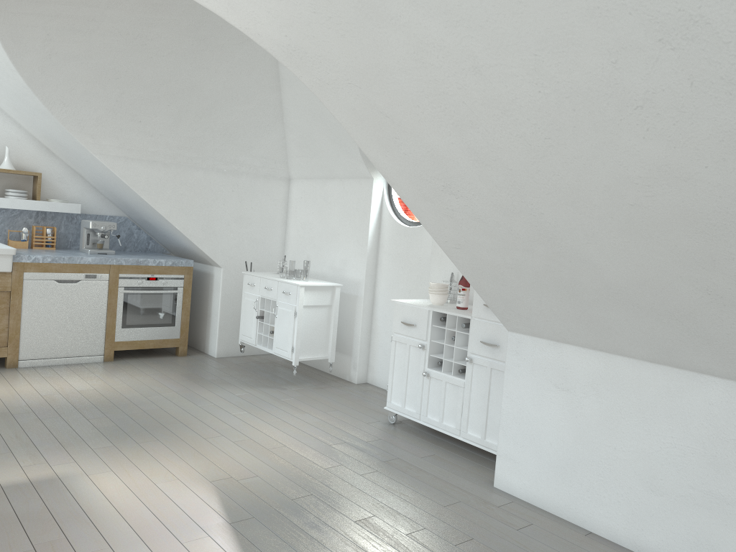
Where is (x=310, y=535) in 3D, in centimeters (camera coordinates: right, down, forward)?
(-26, 128, 293)

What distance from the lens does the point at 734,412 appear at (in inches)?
107

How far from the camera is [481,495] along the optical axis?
354 centimetres

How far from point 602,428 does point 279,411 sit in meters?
2.46

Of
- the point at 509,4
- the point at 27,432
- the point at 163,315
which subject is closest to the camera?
the point at 509,4

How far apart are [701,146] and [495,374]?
7.94 ft

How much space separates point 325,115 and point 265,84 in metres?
0.58

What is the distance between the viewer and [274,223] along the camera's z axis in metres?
6.70

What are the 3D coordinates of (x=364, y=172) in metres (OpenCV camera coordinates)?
(-0.04, -0.76, 5.75)

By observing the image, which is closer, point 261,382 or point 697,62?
point 697,62

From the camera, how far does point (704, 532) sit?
110 inches

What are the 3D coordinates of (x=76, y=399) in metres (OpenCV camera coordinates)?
(-2.14, 1.04, 4.67)

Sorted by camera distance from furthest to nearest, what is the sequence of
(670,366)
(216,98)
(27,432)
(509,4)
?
(216,98) > (27,432) > (670,366) > (509,4)

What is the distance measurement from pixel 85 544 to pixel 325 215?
400cm

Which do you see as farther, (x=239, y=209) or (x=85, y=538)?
(x=239, y=209)

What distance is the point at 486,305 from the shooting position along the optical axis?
399 centimetres

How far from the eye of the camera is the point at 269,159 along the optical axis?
6370mm

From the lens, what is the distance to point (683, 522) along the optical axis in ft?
9.38

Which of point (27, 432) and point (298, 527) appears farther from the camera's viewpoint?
point (27, 432)

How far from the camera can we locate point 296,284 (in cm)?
543

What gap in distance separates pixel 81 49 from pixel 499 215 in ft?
11.6

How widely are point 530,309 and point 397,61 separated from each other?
1.58m

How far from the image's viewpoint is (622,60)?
1.68 meters
